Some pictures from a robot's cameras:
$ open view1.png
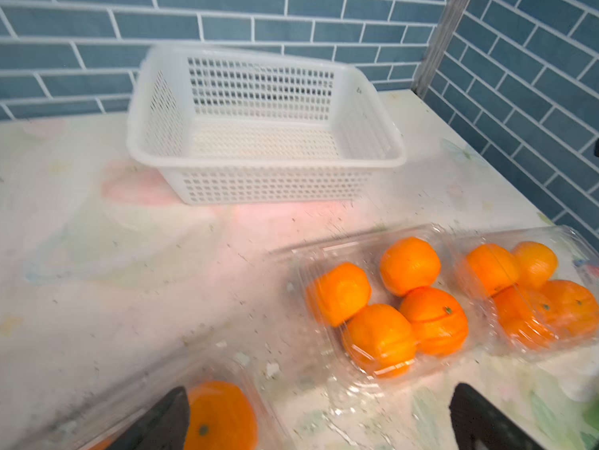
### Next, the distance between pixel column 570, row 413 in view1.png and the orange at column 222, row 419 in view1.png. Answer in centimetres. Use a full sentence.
A string stretched from pixel column 570, row 413 in view1.png to the orange at column 222, row 419 in view1.png would measure 40.2 centimetres.

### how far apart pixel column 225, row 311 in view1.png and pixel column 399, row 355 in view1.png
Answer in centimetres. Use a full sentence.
Pixel column 225, row 311 in view1.png and pixel column 399, row 355 in view1.png sit about 19.5 centimetres from each other.

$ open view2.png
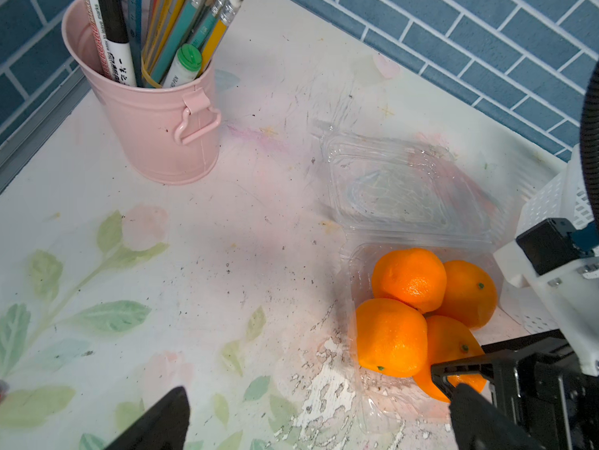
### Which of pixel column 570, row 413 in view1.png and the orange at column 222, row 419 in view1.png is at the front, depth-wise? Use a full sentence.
Comparing how far pixel column 570, row 413 in view1.png and the orange at column 222, row 419 in view1.png are from the camera, the nearer is the orange at column 222, row 419 in view1.png.

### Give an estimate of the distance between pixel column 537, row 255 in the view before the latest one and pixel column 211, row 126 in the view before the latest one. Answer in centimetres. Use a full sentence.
Between pixel column 537, row 255 in the view before the latest one and pixel column 211, row 126 in the view before the latest one, the distance is 55.7 centimetres.

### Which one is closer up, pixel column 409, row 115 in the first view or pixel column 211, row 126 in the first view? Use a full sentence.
Of pixel column 409, row 115 in the first view and pixel column 211, row 126 in the first view, the camera is closer to pixel column 211, row 126 in the first view.

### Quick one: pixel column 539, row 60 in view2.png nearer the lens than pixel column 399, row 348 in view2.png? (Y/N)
N

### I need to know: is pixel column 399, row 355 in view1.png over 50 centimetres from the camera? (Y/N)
N

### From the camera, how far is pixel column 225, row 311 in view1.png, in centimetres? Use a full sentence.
The camera is separated from pixel column 225, row 311 in view1.png by 31.7 centimetres.

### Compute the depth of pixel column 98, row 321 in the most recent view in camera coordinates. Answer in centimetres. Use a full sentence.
Relative to the camera, pixel column 98, row 321 in the most recent view sits at a depth of 24.0 centimetres.

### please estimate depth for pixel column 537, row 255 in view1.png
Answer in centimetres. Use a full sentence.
The z-distance from the camera to pixel column 537, row 255 in view1.png is 34.6 centimetres.

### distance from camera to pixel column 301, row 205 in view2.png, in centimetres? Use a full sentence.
Looking through the camera, pixel column 301, row 205 in view2.png is about 32.5 centimetres away.

